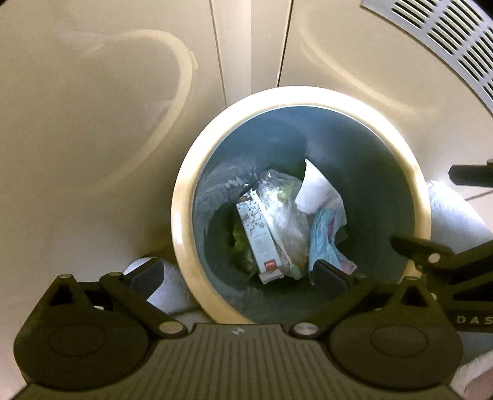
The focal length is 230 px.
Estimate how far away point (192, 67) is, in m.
0.185
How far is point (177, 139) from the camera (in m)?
0.238
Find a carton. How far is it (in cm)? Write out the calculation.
Location: (259, 240)
Opposite edges: (246, 193), (274, 279)
Span in pixels = √((274 - 246)² + (279 - 193)²) = 90 px
True span ≈ 14.1 cm
Depth = focal length · true span / span in pixels = 230 · 14.1 / 90 = 36.0 cm
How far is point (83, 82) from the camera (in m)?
0.090
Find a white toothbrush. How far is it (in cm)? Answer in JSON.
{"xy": [271, 225], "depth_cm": 33.9}
